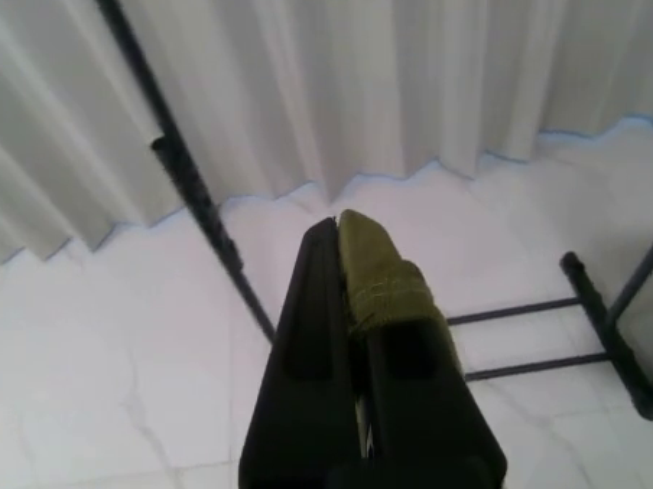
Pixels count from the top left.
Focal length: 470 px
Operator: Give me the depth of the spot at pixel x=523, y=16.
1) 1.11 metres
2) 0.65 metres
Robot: 1
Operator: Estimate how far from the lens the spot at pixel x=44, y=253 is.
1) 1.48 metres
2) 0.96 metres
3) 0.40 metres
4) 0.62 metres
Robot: 1
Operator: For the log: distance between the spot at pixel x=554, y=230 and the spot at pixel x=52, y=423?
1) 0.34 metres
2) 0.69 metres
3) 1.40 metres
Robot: 3
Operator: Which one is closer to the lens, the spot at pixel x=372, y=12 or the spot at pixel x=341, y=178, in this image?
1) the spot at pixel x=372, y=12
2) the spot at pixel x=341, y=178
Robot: 1
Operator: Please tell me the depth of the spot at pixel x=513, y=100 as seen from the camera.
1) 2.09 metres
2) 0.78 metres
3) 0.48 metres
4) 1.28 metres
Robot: 4
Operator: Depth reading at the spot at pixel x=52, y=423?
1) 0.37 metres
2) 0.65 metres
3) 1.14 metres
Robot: 3
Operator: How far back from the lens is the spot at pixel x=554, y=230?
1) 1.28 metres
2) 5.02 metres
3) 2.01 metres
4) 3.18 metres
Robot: 1
